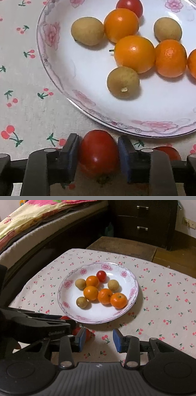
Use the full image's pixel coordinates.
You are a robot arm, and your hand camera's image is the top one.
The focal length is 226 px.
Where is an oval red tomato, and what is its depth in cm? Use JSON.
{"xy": [99, 152], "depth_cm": 13.7}
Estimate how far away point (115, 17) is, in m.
0.19
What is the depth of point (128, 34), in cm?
19.6
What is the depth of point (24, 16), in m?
0.22
